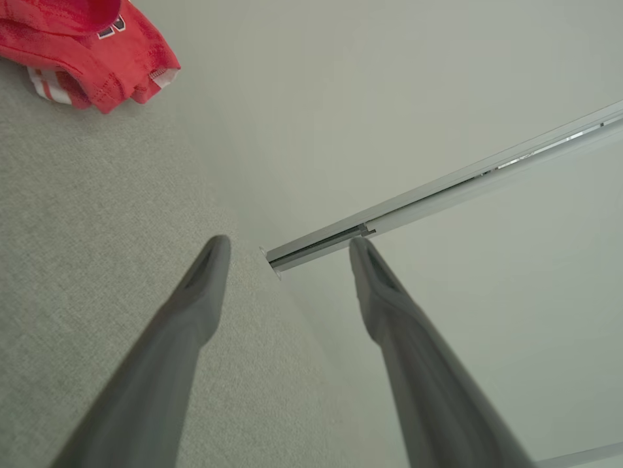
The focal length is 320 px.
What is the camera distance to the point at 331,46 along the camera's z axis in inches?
22.83

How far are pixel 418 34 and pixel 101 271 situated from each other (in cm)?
62.6

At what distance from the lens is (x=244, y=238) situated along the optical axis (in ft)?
1.34

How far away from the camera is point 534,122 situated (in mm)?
629

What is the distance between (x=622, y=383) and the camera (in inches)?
35.85

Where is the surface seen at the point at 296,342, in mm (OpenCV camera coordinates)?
(-21, 145, 430)

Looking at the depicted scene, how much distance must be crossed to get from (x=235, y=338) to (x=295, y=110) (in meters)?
0.48

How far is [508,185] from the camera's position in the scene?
0.69 meters

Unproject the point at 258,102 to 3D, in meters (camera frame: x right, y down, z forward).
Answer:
(-0.106, -0.261, 0.626)

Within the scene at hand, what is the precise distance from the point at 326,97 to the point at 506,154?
387 millimetres

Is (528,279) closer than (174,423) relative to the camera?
No

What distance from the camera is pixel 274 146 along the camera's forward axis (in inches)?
26.16

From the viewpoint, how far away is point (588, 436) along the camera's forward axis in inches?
41.12

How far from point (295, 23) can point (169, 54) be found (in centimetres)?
37.4

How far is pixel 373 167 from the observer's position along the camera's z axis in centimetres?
67.9

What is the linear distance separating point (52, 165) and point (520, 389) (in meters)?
1.21

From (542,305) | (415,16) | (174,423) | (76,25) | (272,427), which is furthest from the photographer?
(542,305)

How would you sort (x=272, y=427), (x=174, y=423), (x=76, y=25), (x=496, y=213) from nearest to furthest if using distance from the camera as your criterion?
(x=174, y=423) → (x=76, y=25) → (x=272, y=427) → (x=496, y=213)

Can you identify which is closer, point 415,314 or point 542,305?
point 415,314

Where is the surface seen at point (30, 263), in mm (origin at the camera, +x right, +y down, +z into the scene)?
(-149, 16, 160)

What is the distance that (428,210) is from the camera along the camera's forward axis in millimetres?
722

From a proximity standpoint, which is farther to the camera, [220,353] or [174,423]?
[220,353]
